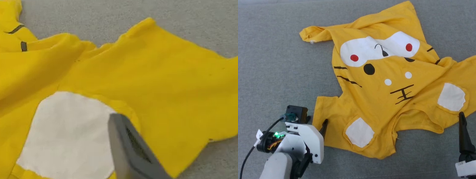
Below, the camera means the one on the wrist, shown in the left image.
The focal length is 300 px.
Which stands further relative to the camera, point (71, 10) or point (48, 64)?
point (71, 10)

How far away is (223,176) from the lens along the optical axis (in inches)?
7.27

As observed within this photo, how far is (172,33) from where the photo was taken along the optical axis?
290 millimetres

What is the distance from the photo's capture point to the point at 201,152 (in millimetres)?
195

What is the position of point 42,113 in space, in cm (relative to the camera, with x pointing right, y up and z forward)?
(-5.3, -1.7, 20.5)

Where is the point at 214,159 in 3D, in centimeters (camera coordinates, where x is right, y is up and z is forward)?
(5.4, -4.1, 19.2)

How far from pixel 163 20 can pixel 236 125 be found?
0.144m

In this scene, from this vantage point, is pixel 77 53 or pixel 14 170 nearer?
pixel 14 170

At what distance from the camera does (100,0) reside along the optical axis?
0.368 m

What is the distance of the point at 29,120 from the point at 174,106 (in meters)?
0.098

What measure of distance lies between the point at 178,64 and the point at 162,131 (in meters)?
0.068

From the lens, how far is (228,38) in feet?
0.919

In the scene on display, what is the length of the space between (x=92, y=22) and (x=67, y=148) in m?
0.168

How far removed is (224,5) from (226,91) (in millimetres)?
144

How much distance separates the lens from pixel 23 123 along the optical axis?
0.200 m

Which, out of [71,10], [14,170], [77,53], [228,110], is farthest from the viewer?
[71,10]

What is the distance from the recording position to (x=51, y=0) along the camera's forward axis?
38.7cm

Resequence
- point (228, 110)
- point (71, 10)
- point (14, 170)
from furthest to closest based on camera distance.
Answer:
point (71, 10) > point (228, 110) > point (14, 170)

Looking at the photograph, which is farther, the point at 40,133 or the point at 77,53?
the point at 77,53

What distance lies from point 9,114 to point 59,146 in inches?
1.84

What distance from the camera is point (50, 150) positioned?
188mm

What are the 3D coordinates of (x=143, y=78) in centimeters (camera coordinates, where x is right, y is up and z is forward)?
(1.7, 0.8, 23.3)

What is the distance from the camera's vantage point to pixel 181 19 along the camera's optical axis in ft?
1.012
